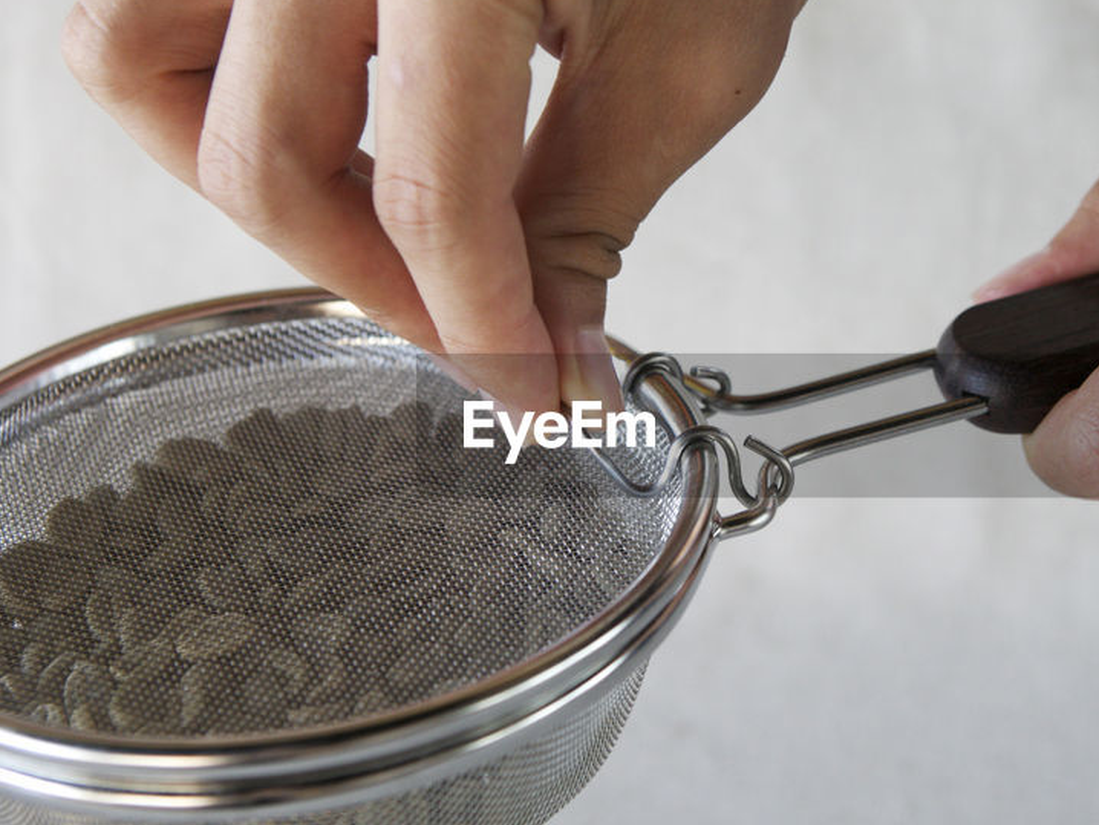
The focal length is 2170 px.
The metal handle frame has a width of 2 centimetres.
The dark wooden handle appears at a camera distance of 35 centimetres.
